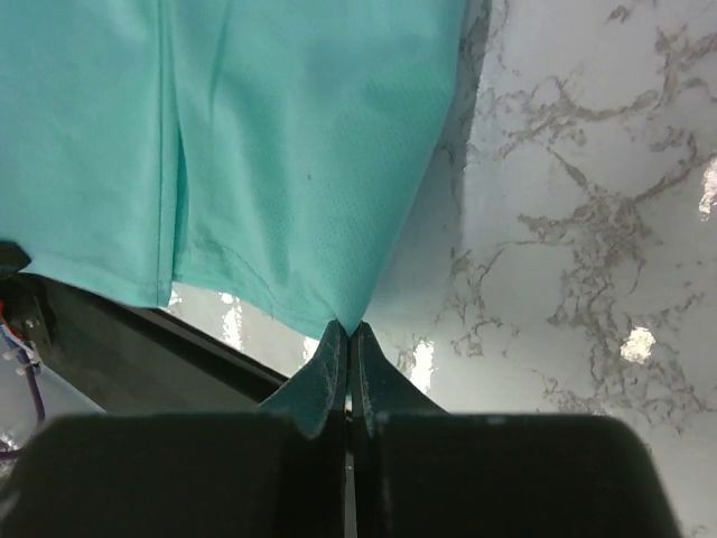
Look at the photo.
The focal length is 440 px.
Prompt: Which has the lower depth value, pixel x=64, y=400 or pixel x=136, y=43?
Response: Pixel x=136, y=43.

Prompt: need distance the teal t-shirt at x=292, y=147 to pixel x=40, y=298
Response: 0.333 meters.

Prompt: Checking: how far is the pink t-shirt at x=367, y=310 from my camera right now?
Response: I can't see the pink t-shirt here.

